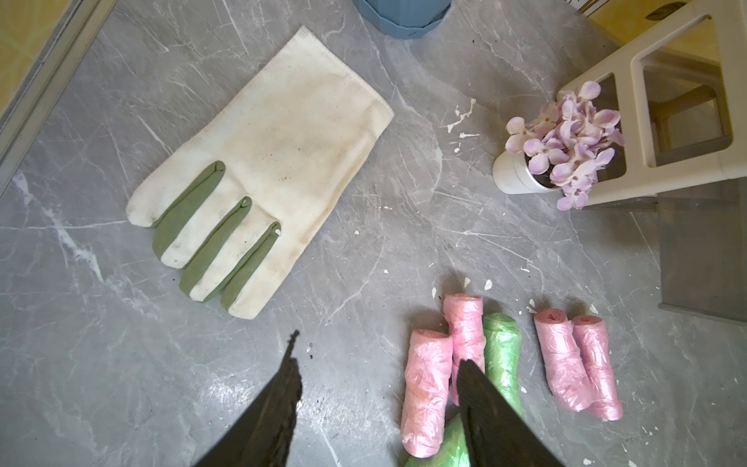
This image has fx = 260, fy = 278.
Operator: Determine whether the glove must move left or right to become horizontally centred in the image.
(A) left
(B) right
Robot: B
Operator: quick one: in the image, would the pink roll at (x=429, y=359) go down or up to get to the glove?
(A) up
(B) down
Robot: A
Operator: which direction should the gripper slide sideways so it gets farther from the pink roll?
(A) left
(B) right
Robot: A
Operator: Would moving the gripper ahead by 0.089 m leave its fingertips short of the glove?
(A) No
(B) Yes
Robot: B
